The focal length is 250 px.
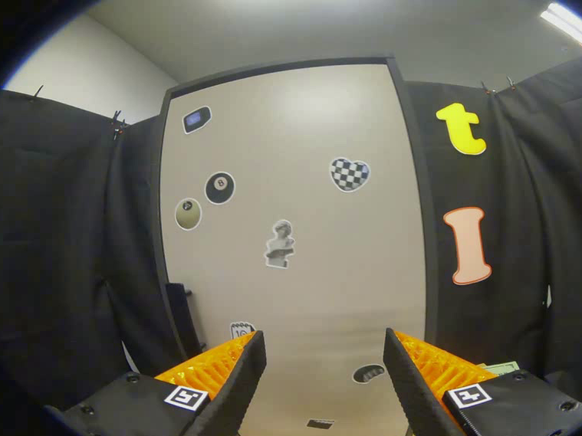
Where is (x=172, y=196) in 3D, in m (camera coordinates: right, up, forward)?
(-0.177, 0.038, 0.335)

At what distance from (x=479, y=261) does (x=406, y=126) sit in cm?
73.7

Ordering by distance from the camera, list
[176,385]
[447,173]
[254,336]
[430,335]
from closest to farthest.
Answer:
[176,385], [254,336], [430,335], [447,173]

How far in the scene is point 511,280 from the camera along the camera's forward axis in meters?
0.585

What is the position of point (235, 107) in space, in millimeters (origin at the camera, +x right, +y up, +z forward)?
(-85, 183, 322)

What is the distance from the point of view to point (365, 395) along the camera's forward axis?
27.4 cm

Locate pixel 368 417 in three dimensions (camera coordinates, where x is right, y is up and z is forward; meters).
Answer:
(0.116, -0.384, 0.270)

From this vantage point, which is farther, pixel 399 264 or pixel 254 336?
pixel 399 264

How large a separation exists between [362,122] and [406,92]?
93mm

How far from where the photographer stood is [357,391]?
0.276 meters

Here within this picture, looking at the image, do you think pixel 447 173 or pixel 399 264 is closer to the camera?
pixel 399 264

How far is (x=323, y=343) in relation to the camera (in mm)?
289

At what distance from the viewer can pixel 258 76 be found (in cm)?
31.9

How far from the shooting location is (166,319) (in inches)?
30.91

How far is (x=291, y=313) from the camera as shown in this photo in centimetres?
29.7

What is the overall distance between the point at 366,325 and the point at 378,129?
288 mm

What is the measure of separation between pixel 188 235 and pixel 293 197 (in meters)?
0.161

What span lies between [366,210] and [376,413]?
0.384m

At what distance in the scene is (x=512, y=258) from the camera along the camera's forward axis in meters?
0.600

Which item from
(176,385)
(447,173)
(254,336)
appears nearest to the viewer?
(176,385)

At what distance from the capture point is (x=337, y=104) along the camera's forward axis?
295 mm

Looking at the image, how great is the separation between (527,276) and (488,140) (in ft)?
2.063

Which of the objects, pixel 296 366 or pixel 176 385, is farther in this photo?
pixel 296 366
